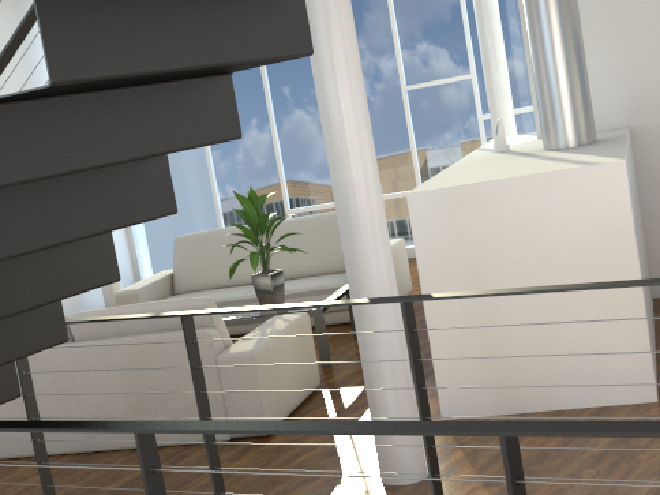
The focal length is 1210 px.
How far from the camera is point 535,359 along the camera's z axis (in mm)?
4368

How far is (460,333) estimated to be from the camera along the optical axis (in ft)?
14.5

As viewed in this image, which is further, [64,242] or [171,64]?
[64,242]

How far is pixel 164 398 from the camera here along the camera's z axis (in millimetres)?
4676

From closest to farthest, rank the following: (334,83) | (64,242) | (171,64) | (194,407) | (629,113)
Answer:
(171,64), (64,242), (334,83), (194,407), (629,113)

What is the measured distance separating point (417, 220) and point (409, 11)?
15.1 ft

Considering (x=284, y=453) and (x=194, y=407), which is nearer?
(x=284, y=453)

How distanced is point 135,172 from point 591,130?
2.73 meters

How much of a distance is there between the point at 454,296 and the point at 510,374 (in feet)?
5.12

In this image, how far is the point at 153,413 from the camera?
4.70m

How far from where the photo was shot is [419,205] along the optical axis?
4381 millimetres

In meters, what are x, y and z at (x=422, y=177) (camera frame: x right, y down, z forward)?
(0.66, -0.50, 8.88)

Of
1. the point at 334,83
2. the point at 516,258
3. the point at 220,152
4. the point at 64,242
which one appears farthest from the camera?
the point at 220,152

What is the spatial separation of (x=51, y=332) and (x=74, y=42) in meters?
1.43

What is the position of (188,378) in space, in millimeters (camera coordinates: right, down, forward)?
(-545, 506, 4632)

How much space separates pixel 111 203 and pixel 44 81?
5.78 metres

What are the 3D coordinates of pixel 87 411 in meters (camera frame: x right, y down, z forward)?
(-0.97, 0.66, 4.77)

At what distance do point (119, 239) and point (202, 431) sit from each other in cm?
743

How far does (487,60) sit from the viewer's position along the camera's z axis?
299 inches

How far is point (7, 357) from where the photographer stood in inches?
129

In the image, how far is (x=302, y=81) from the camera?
29.5ft

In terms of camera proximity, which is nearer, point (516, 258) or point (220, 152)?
point (516, 258)

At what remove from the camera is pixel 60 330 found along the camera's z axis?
11.4 ft
